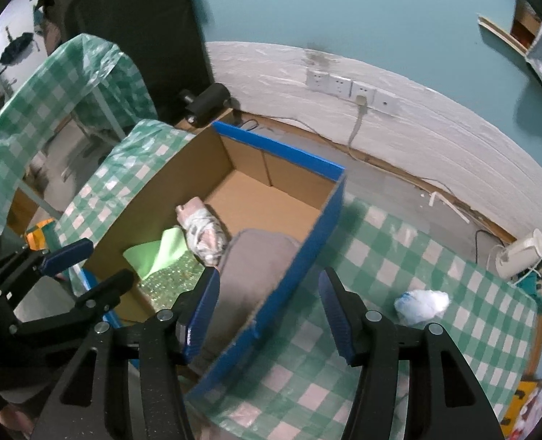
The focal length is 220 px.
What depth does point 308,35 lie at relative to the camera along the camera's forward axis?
0.547m

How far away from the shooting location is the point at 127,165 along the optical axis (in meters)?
0.457

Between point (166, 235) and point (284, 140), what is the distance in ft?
2.527

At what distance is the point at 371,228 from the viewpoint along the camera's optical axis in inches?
12.59

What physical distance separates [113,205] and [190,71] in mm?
727

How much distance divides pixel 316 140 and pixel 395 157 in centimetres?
35.5

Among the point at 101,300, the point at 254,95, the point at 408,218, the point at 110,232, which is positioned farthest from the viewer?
the point at 254,95

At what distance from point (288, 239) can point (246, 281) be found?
76 millimetres

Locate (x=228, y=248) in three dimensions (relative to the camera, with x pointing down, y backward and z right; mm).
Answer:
(39, -304, -58)

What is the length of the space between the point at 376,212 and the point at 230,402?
1.142 ft

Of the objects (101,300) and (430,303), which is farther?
(430,303)

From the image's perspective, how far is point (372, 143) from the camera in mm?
783

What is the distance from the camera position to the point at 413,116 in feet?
1.923

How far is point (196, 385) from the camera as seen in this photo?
14.5cm

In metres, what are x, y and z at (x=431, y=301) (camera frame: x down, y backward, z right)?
(0.113, -0.235, 0.221)

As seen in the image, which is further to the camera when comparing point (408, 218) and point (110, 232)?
point (408, 218)

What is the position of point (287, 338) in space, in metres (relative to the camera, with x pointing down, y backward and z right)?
(0.152, -0.258, 0.021)

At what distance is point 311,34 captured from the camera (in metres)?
0.536

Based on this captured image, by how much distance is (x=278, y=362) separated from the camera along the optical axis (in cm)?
24.4

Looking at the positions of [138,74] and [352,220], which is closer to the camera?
[352,220]

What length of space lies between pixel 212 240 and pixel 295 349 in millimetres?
182

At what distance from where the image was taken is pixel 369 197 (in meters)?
0.793

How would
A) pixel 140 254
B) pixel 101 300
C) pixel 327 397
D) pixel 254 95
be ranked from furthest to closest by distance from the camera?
pixel 254 95, pixel 140 254, pixel 327 397, pixel 101 300
